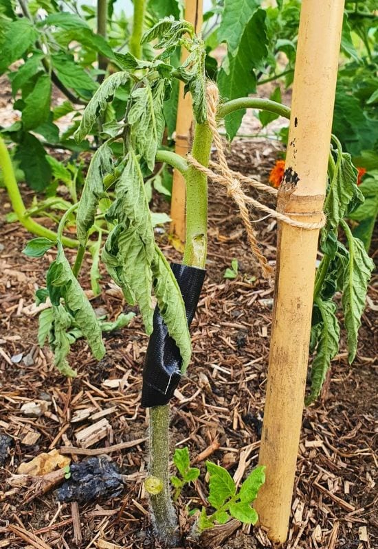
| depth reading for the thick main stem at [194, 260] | 50.0 centimeters |
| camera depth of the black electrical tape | 50.6 centimeters |
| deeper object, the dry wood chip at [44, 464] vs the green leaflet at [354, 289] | the dry wood chip |
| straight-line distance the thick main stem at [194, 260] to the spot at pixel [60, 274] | 7.6 centimeters |
